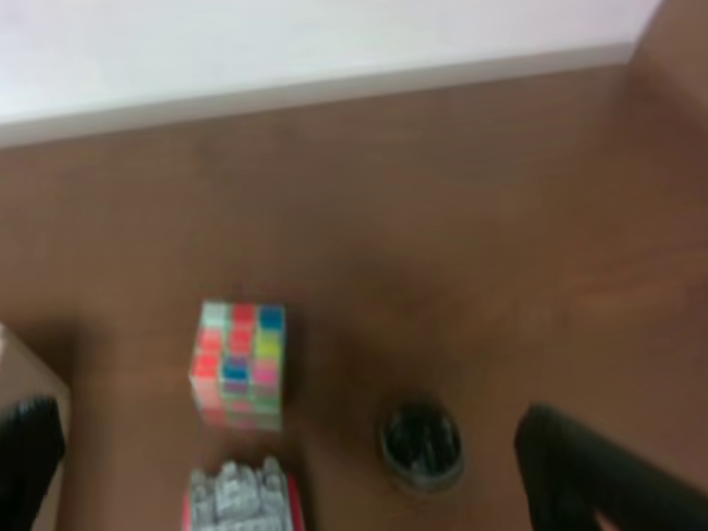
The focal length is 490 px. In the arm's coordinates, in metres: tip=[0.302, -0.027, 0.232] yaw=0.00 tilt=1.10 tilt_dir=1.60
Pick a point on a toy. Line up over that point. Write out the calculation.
Toy: pixel (238, 346)
Where the gripper would land: below the picture
Offset right in the picture ≈ -0.041 m
Offset up in the picture ≈ 0.118 m
Picture right, in the arm's axes = (cos(yaw), sin(yaw)) = (cos(0.00), sin(0.00)) = (1.000, 0.000)
Picture up, in the arm's axes = (-sin(yaw), cos(yaw)) = (0.000, 1.000)
Move = offset right × picture right + offset up × picture up = -0.041 × (1.000, 0.000) + 0.118 × (0.000, 1.000) = (-0.041, 0.118) m
Target = tip + move = (0.302, -0.027) + (-0.041, 0.118) = (0.261, 0.091) m
Distance to move = √((-0.041)² + 0.118²) = 0.125 m
Lined up to begin with (within 0.02 m)? 0.125 ≥ 0.02, so no
